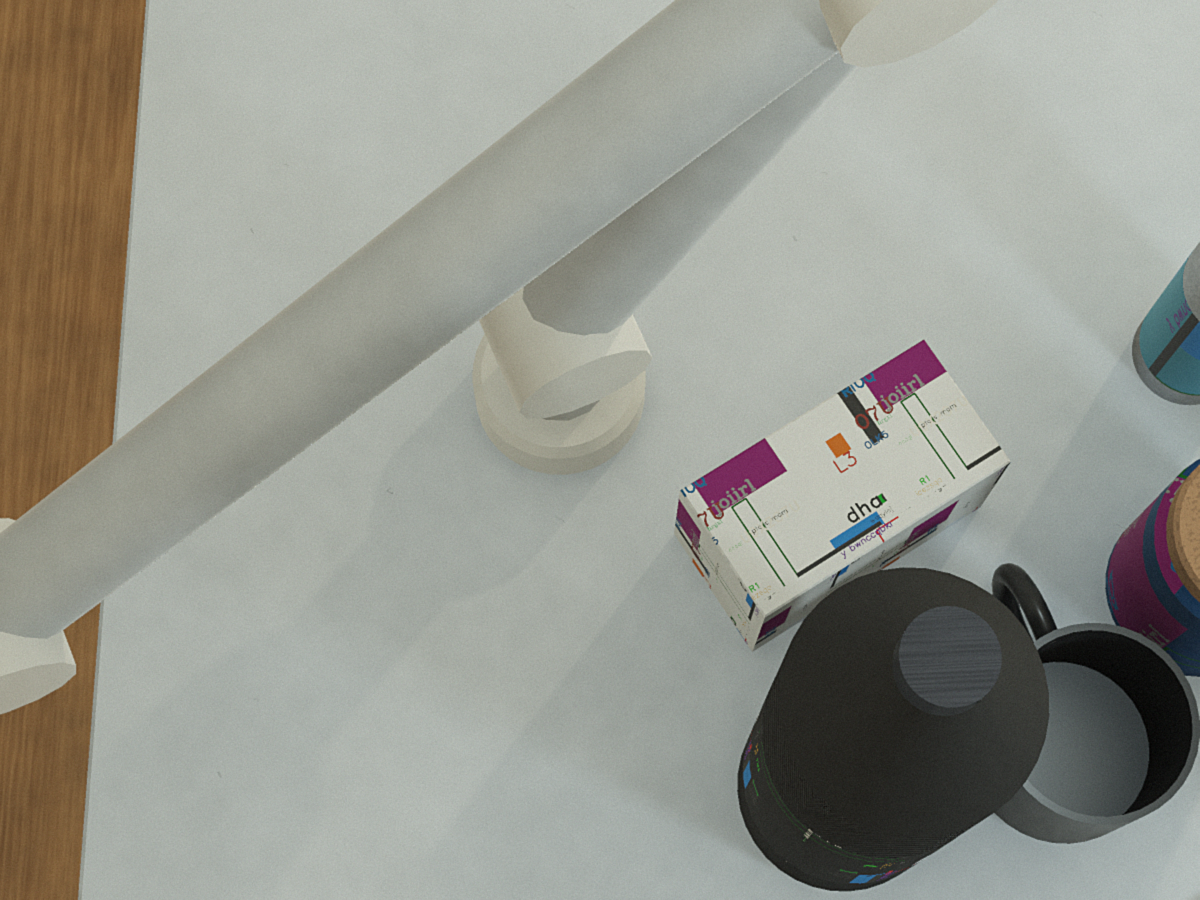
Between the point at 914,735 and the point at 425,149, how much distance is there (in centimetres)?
45.2

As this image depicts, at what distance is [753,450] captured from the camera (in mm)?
915

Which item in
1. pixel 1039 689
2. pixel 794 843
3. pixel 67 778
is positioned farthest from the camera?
pixel 67 778

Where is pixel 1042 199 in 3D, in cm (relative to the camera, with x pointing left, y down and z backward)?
(-20.2, -11.4, -102.7)

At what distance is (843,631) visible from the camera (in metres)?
0.713

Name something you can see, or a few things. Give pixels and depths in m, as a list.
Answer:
- mug (1099, 724): 0.959 m

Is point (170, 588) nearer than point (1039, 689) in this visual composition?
No

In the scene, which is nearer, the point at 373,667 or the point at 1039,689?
the point at 1039,689

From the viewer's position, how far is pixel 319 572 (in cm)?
98.1

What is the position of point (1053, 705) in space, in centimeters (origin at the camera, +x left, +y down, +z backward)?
(-19.4, 10.9, -96.1)

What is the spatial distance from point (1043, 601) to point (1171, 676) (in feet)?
0.190

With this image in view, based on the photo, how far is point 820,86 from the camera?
28.44 inches

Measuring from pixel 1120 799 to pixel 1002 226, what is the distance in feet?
0.861

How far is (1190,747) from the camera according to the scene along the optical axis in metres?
0.884

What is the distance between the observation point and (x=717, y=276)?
1017mm

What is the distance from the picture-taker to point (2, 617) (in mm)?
847

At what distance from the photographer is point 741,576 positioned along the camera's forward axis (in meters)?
0.901

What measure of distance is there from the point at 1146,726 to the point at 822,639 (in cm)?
29.1
